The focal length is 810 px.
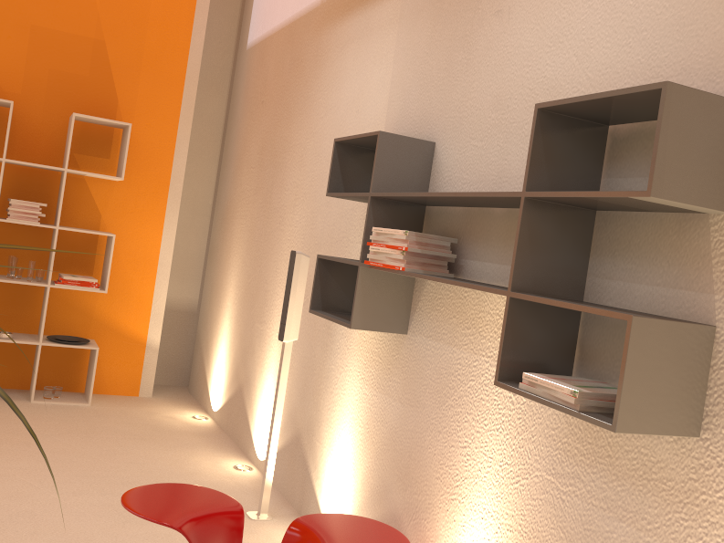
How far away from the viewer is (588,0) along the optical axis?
2.48 m

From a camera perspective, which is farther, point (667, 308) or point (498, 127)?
point (498, 127)

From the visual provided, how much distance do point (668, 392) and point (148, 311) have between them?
4.88 m

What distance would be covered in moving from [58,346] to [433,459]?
3.46 metres

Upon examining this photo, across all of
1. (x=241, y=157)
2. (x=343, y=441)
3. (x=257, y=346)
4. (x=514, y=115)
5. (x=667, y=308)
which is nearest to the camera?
(x=667, y=308)

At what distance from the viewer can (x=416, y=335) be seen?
3.22 m

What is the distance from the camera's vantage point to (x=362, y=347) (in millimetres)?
3670

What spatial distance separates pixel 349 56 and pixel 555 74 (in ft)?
6.17

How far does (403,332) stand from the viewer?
3.29 m

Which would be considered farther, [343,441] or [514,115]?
[343,441]

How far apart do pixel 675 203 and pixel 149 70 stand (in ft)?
16.2

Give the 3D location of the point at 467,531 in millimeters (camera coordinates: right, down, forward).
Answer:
(353, 868, 2740)

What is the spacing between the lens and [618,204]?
2075 mm

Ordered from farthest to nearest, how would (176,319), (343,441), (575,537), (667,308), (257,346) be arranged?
(176,319), (257,346), (343,441), (575,537), (667,308)

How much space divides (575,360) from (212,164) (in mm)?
4926

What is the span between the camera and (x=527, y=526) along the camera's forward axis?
96.9 inches

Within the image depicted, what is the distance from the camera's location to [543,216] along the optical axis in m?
2.26

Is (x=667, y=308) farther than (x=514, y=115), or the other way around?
(x=514, y=115)

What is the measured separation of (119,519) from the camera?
145 inches

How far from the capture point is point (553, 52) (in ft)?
8.58

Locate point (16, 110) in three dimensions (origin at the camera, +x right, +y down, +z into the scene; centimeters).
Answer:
(-245, -114, 566)

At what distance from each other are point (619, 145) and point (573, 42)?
1.45ft

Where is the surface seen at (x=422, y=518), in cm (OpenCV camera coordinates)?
(22, 91, 302)
